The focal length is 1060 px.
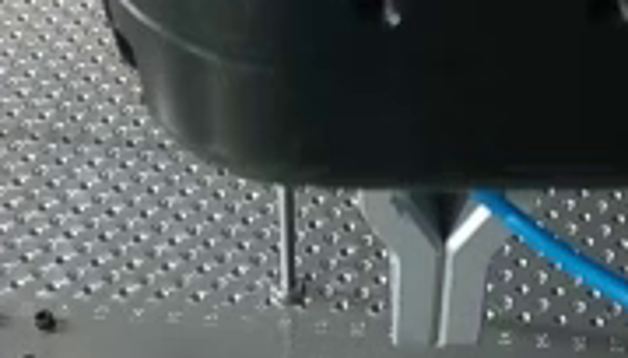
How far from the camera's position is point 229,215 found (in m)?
0.64

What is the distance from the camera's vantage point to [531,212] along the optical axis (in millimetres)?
638

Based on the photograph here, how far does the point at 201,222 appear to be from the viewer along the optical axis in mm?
632

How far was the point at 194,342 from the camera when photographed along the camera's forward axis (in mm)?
568

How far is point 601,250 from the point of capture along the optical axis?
24.17 inches

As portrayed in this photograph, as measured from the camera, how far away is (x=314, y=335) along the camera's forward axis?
57.1 centimetres

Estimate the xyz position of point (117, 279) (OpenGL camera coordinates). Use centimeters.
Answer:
(-11.0, -5.6, -60.1)

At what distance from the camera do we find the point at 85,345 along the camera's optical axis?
0.57 meters

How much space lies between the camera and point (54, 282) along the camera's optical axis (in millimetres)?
599

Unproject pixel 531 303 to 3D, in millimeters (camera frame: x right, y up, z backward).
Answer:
(121, -69, -586)

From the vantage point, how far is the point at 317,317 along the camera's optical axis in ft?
1.90
